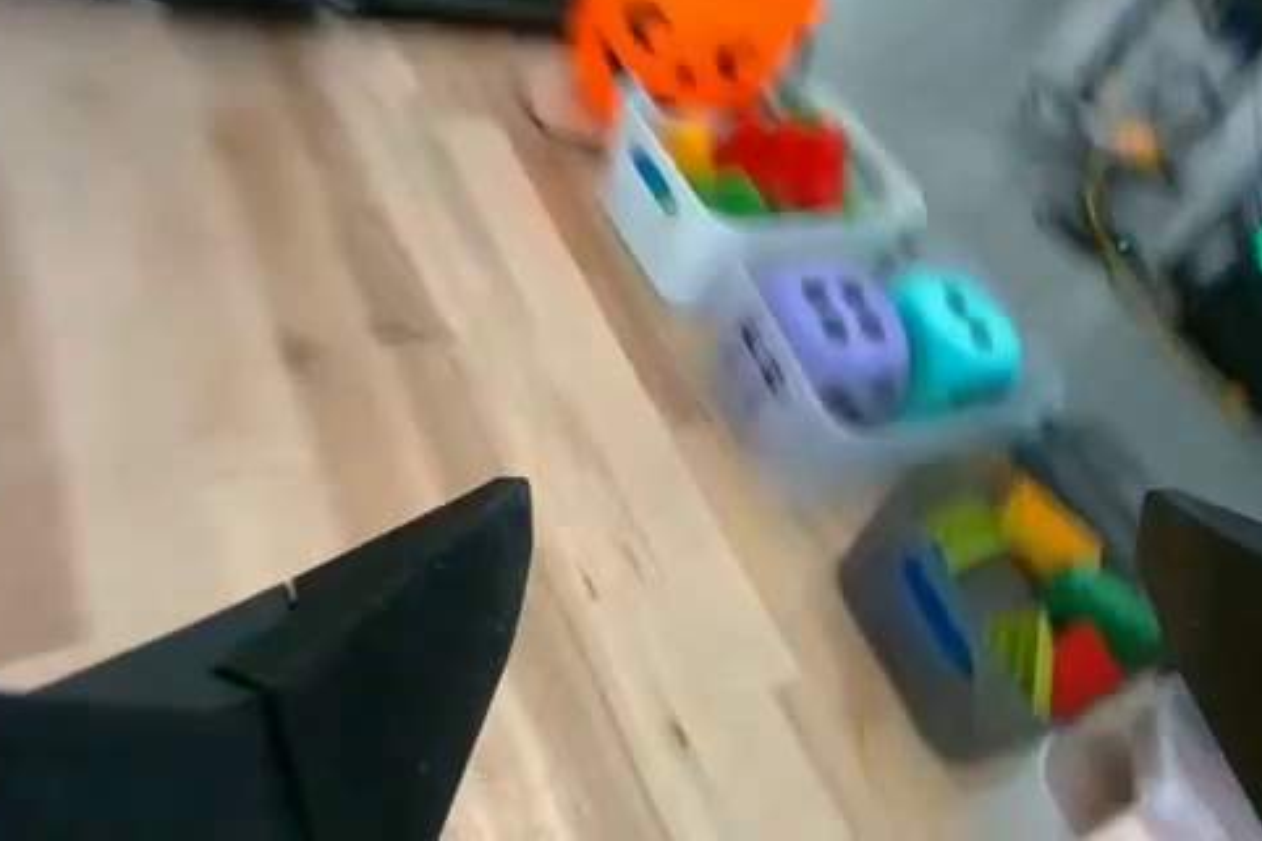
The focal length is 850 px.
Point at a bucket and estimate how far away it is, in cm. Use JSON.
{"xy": [697, 6], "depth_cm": 55.7}
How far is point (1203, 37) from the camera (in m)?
3.279
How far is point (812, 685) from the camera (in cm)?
41.2
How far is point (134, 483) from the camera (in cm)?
33.9
